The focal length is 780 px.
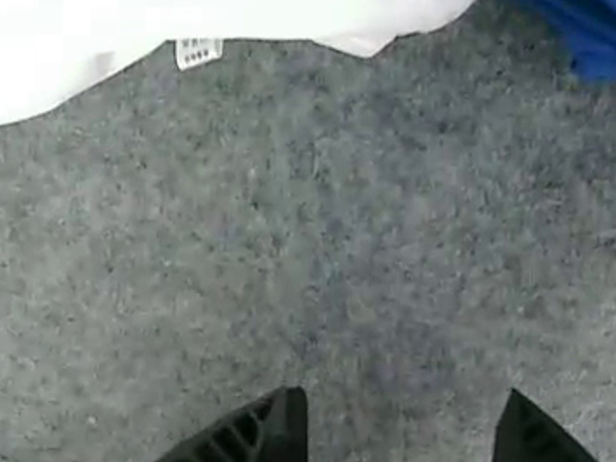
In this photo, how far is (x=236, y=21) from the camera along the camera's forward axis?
0.210m

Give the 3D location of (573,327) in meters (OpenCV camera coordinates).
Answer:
(0.080, 0.029, 0.230)

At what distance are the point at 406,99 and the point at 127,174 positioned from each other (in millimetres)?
80

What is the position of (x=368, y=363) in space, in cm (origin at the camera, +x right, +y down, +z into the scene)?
(1.9, 4.1, 23.7)

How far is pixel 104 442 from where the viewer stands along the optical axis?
249 millimetres

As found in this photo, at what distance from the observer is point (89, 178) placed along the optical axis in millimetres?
225

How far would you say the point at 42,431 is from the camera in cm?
24.9

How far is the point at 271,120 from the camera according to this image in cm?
21.8

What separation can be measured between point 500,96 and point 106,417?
153 mm

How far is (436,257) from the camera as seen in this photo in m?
0.226

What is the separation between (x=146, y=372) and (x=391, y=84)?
0.371 ft

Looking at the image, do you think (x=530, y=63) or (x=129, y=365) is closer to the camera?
(x=530, y=63)

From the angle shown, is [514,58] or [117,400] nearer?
[514,58]

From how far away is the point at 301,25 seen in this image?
0.686ft

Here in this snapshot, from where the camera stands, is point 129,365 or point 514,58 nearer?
point 514,58

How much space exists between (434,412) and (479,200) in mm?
69

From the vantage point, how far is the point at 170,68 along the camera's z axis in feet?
0.707

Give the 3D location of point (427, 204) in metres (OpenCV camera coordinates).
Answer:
(0.034, -0.008, 0.222)

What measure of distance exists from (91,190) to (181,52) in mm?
47

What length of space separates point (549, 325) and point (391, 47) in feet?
0.308

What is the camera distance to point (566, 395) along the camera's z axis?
23.6cm
